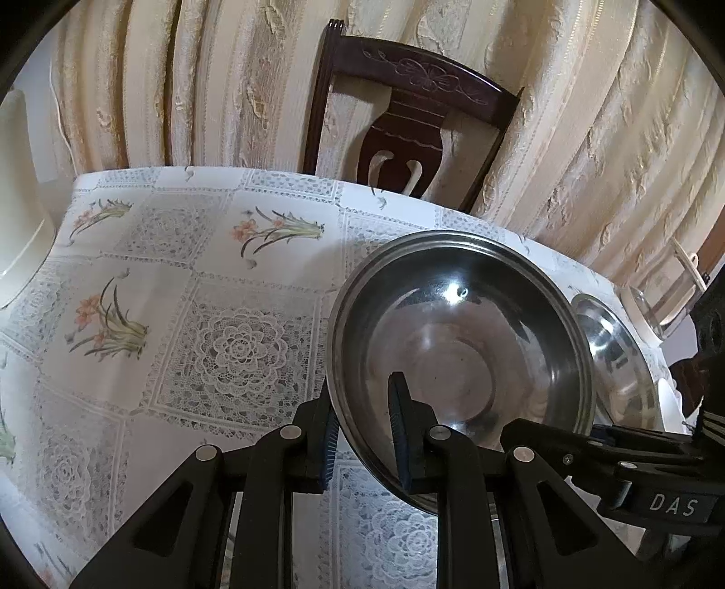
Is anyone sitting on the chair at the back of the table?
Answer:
No, the chair at the back of the table is empty.
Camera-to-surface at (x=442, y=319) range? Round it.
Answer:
Estimated at 17 centimetres.
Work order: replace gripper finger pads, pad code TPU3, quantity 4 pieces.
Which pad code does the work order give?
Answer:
The work order gives pad code TPU3.
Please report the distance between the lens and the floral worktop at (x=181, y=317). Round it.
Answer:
Estimated at 15 centimetres.
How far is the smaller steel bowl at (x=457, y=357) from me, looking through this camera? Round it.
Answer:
That's 17 centimetres.
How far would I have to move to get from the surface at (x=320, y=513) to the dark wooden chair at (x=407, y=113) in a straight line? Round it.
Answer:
Roughly 57 centimetres.
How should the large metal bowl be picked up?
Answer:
Grip it firmly by the rim and lift it slowly so it doesn't slip.
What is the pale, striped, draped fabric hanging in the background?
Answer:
A curtain
